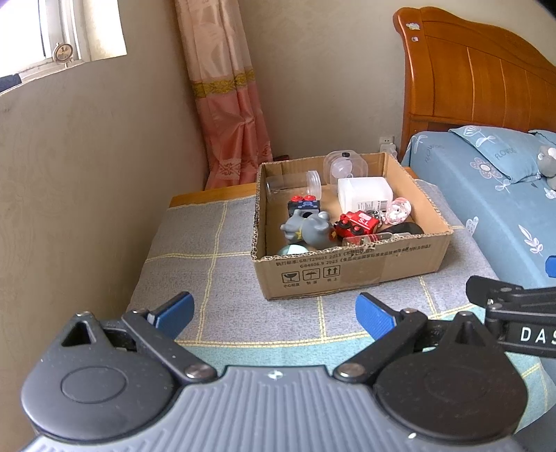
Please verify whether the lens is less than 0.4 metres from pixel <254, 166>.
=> no
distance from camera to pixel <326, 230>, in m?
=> about 0.299 metres
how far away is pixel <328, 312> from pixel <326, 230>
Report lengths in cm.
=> about 9.6 centimetres
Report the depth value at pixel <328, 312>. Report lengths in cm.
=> about 28.6 centimetres
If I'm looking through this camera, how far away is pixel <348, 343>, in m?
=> about 0.253 metres
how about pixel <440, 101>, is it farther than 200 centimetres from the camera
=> no
